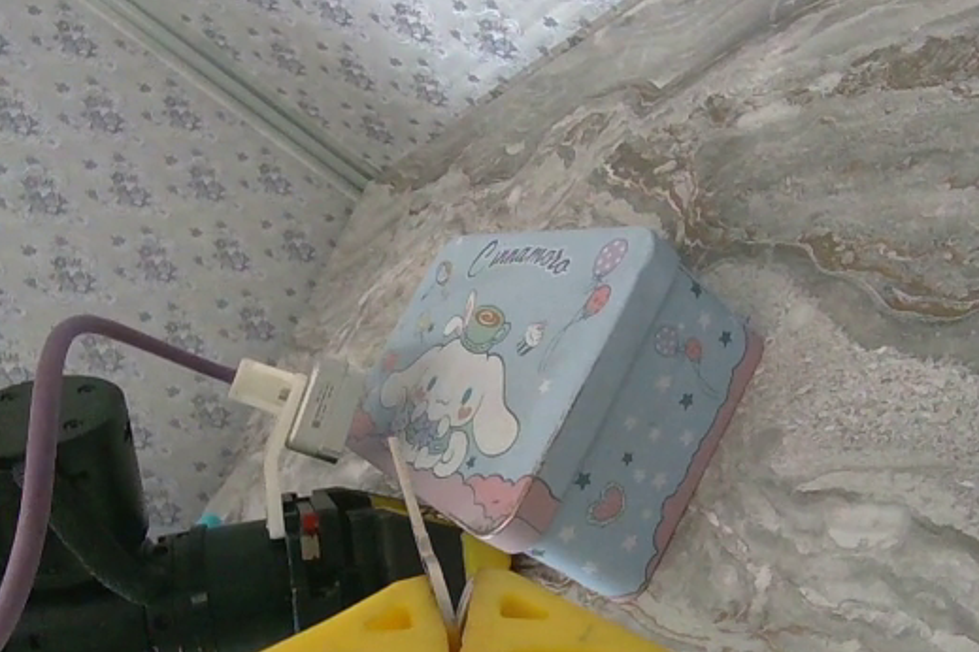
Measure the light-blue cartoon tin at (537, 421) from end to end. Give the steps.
Real size ≈ 12.6 cm
Opposite edges: (480, 536), (634, 229)
Size in pixels = √((634 − 480)² + (536 − 229)²) = 343 px
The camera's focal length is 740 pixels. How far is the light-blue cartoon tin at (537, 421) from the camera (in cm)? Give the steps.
Distance = focal length × real size ÷ size in pixels = 740 × 12.6 ÷ 343 = 27.2 cm
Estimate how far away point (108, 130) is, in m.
0.80
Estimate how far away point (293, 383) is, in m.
0.29
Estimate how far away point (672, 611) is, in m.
0.27
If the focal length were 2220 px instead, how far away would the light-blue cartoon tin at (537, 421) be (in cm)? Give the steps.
Distance = focal length × real size ÷ size in pixels = 2220 × 12.6 ÷ 343 = 81.6 cm
